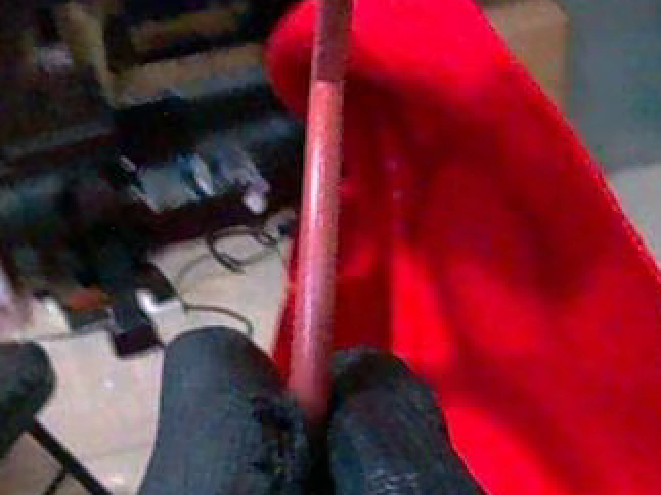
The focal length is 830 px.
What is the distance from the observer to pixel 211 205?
0.230 m

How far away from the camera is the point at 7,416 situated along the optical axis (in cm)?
83.6

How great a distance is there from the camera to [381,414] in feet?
0.253

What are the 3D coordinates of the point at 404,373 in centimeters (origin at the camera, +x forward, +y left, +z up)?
(8.7, -0.7, -1.3)

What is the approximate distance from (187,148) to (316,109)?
0.450 feet

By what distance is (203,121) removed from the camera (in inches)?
8.76

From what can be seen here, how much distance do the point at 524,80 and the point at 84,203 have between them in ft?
0.422

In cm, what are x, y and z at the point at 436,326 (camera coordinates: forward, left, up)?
(14.2, -1.8, -1.3)

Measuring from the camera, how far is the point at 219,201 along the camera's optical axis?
230mm

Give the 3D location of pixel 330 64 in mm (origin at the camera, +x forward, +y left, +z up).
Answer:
(91, 0, 20)

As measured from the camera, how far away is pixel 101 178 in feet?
0.715

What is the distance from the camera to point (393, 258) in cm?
14.5

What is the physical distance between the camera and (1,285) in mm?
220

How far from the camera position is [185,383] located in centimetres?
8.0
